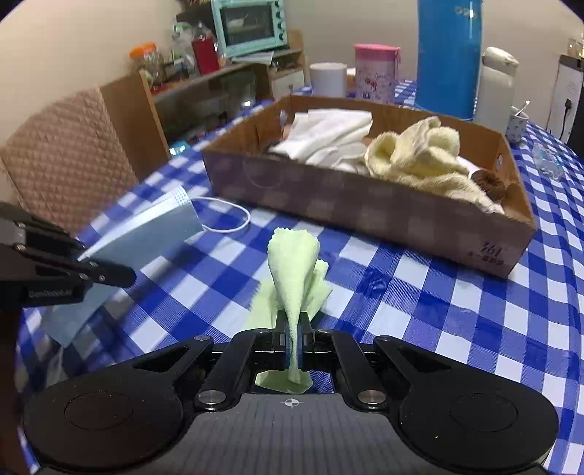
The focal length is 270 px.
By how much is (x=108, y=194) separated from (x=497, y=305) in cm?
106.7

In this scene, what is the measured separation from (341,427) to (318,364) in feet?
0.15

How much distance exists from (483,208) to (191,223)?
9.31 inches

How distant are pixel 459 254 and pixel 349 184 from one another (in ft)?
0.38

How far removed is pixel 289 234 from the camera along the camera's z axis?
0.504 feet

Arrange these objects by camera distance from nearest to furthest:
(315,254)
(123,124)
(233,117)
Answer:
(315,254) → (123,124) → (233,117)

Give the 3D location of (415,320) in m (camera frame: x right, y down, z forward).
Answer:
(0.094, 0.051, 0.188)

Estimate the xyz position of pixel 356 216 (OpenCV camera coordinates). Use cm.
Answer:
(5.8, -3.3, 23.8)

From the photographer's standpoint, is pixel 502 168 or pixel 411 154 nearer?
pixel 411 154

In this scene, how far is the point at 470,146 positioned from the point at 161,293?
0.43 meters

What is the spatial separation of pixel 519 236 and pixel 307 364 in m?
0.20

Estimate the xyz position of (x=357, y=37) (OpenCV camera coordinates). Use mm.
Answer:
(302, -985, 935)

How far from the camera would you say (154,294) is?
230 millimetres

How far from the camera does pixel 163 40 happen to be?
850 millimetres

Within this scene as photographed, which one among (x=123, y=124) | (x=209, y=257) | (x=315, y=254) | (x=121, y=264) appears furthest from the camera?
(x=123, y=124)

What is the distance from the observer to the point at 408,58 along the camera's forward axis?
2.920 feet

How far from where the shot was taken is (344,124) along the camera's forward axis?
0.30 metres

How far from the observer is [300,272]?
138mm

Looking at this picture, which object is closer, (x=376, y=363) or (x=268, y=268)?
(x=376, y=363)

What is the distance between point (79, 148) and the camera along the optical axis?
2.146 ft

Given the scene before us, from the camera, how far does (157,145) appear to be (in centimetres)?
77.3

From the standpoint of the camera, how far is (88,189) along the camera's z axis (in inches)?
28.73

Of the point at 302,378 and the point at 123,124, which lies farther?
the point at 123,124
